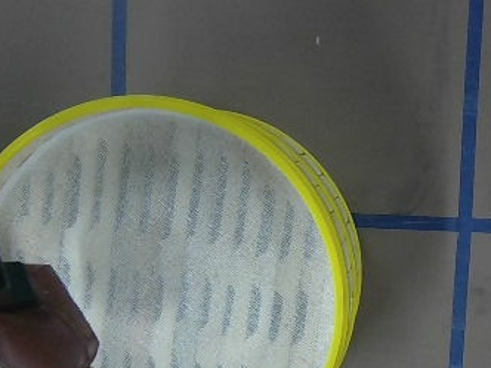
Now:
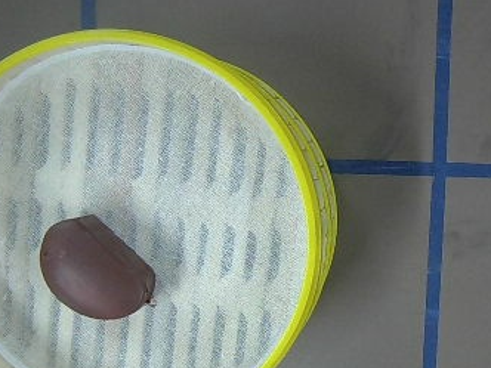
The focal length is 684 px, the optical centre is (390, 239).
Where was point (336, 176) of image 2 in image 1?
[361, 231]
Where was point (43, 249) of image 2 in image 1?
hidden
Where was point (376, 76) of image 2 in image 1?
[403, 131]
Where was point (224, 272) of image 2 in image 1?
[249, 333]
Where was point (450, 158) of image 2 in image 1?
[475, 214]
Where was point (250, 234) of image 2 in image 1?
[276, 295]
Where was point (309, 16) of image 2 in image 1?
[337, 73]
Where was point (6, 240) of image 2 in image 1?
hidden
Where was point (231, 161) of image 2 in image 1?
[259, 223]
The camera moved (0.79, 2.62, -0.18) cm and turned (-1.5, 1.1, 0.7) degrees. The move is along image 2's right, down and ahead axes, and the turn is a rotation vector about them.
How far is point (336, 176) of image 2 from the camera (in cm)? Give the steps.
Same point in image 1: (361, 231)
Lens distortion: small
Corrected for the turn = (361, 231) rotated by (1.5, -1.1, -0.7) degrees = (348, 213)
Disparity in y = 213 - 176 = 37 px
Pixels from centre = 213 - 239 = -26 px
Depth = (focal length · move down - pixels from centre · move ahead) / disparity = (684 · 2.62 - (-26) · (-0.18)) / 37 = (1792.08 - 4.68) / 37 = 1787.4 / 37 = 48.3 cm
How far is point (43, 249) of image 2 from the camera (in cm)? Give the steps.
Same point in image 1: hidden, so can't triangulate
Depth by eye ≈ 36.9 cm
